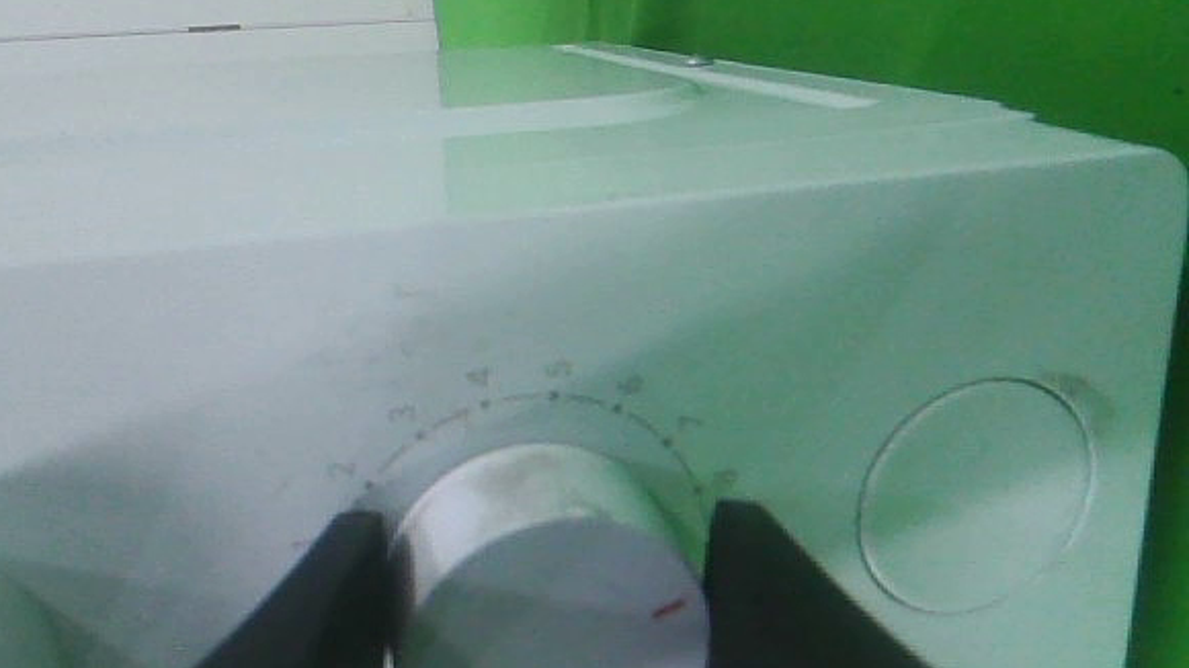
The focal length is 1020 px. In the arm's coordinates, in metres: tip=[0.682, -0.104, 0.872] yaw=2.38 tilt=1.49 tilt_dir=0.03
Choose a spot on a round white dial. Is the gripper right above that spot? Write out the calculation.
Round white dial: pixel (536, 632)
Spot straight below the gripper: (536, 592)
Offset right in the picture ≈ 0.006 m
Offset up in the picture ≈ 0.008 m (as if seen from straight overhead; perspective puts the point's pixel below the landing spot)
Picture right, in the arm's axes = (cos(yaw), sin(yaw)) = (cos(2.38), sin(2.38)) = (-0.724, 0.690)
Picture up, in the arm's axes = (-sin(yaw), cos(yaw)) = (-0.690, -0.724)
Move = offset right × picture right + offset up × picture up = 0.006 × (-0.724, 0.690) + 0.008 × (-0.690, -0.724) = (-0.010, -0.002) m
Goal = tip + move = (0.682, -0.104) + (-0.010, -0.002) = (0.672, -0.106) m
Length of the move = √((-0.010)² + (-0.002)²) = 0.010 m
Lined up (within 0.02 m)? 0.010 < 0.02, so yes
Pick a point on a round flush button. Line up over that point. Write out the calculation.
Round flush button: pixel (976, 496)
Spot straight below the gripper: (536, 592)
Offset right in the picture ≈ -0.007 m (as if seen from straight overhead; perspective puts the point's pixel right of the landing spot)
Offset up in the picture ≈ -0.008 m (as if seen from straight overhead; perspective puts the point's pixel above the landing spot)
Picture right, in the arm's axes = (cos(yaw), sin(yaw)) = (cos(2.38), sin(2.38)) = (-0.724, 0.690)
Picture up, in the arm's axes = (-sin(yaw), cos(yaw)) = (-0.690, -0.724)
Move = offset right × picture right + offset up × picture up = -0.007 × (-0.724, 0.690) + (-0.008) × (-0.690, -0.724) = (0.011, 0.001) m
Goal = tip + move = (0.682, -0.104) + (0.011, 0.001) = (0.693, -0.103) m
Length of the move = √(0.011² + 0.001²) = 0.011 m
Lined up already (within 0.02 m)? 0.011 < 0.02, so yes
